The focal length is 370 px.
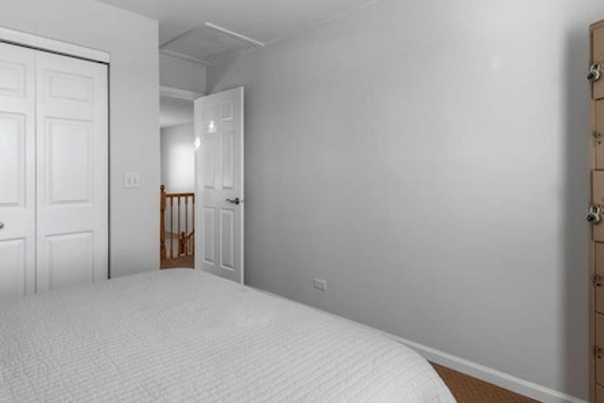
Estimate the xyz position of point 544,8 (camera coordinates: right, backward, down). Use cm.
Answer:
(131, -201, -105)

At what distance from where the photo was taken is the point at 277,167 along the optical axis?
3.45m

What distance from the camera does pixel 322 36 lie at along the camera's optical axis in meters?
3.01

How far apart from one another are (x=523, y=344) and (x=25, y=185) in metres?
3.21

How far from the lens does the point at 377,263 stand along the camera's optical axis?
2.82m

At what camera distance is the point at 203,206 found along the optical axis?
4.06 metres

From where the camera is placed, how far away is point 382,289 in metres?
2.80

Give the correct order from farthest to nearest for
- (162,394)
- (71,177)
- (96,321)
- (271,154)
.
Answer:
1. (271,154)
2. (71,177)
3. (96,321)
4. (162,394)

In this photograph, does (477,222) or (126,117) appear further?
(126,117)

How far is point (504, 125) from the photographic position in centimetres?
219

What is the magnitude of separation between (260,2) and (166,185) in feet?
22.0

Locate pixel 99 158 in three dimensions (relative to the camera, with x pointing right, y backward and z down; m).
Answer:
(-1.55, -2.67, -0.33)

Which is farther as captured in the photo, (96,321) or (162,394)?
(96,321)

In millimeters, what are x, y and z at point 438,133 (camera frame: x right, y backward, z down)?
(888, -2445, -455)

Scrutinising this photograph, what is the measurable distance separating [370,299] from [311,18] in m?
2.29

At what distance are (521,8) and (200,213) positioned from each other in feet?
11.0

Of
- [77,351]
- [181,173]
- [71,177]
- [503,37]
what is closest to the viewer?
[77,351]

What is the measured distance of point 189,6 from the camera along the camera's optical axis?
2.67 m

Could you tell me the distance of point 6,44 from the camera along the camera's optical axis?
2.17 metres

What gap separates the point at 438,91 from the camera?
242 cm

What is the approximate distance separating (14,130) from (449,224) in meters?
2.90

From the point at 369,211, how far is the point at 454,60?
1177 mm
